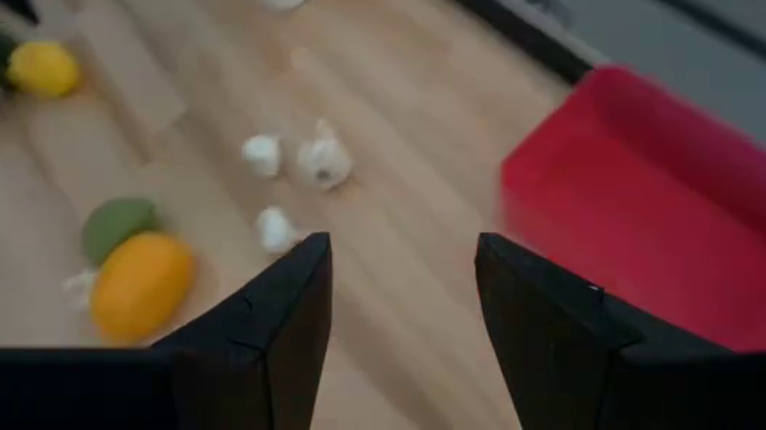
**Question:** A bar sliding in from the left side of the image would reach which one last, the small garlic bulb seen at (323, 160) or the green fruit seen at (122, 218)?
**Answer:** The small garlic bulb

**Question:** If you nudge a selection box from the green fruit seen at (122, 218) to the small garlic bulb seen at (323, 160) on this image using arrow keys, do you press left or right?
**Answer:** Right

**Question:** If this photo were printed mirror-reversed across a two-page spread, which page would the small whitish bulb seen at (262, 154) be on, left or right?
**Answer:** Right

